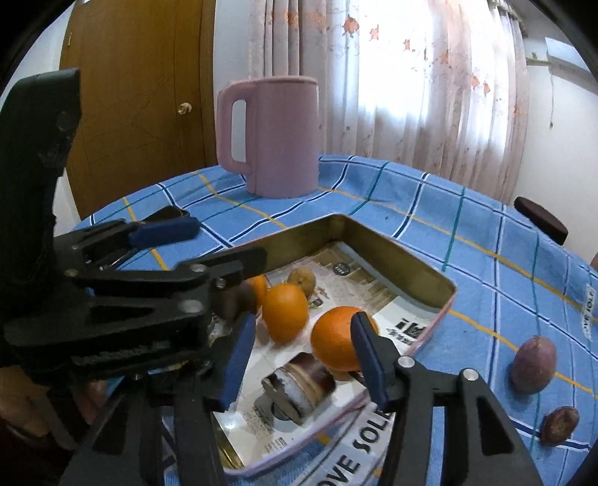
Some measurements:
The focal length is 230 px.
- the cloth at column 467, row 232 z distance from camera: 284 mm
- the orange at column 335, row 338 z distance from camera: 133 mm
- the spot at pixel column 243, row 236 z distance from camera: 281 mm
- the spot at pixel column 313, row 202 z distance from camera: 369 mm
- the spot at pixel column 439, row 363 z distance from camera: 144 mm
